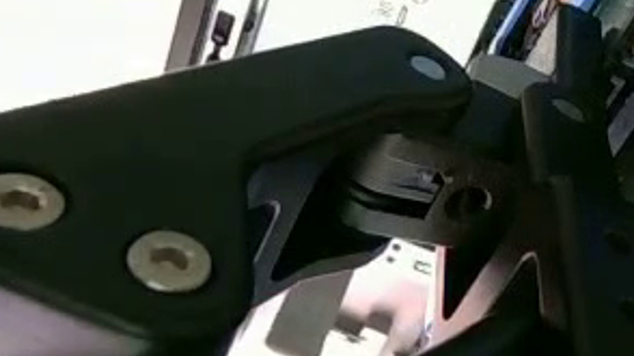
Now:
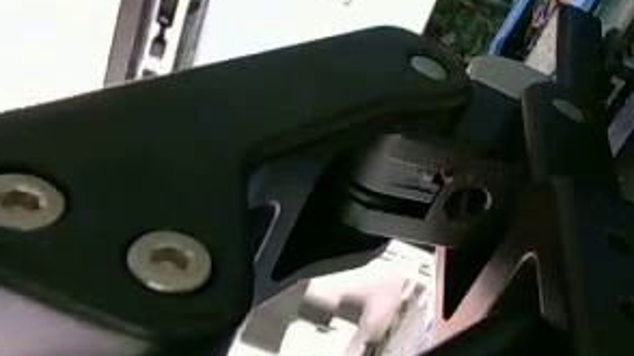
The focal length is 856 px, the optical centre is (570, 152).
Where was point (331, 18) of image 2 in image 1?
hidden
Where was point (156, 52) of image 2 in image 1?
hidden
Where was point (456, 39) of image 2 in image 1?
hidden
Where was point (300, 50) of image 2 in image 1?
on the gripper
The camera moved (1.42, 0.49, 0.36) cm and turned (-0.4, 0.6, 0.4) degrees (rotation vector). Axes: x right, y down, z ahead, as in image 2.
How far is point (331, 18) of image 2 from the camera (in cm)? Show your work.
In image 1: hidden, so can't triangulate
Depth ≈ 31.6 cm
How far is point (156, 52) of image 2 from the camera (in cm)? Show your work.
In image 1: hidden, so can't triangulate
Depth ≈ 31.1 cm
